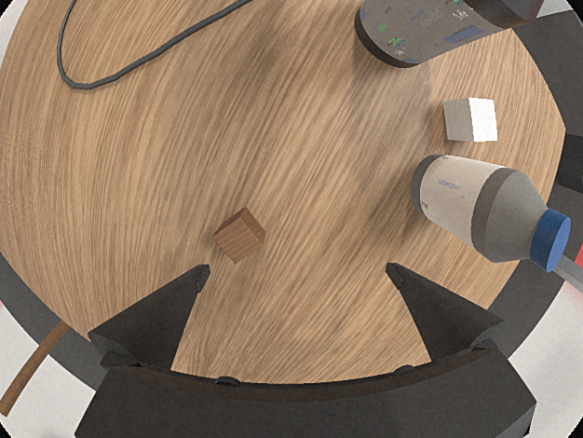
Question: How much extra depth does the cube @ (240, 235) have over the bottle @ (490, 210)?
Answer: approximately 6.4 cm

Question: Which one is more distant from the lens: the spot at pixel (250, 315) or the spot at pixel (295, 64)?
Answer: the spot at pixel (250, 315)

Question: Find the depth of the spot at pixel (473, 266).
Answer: approximately 19.9 cm

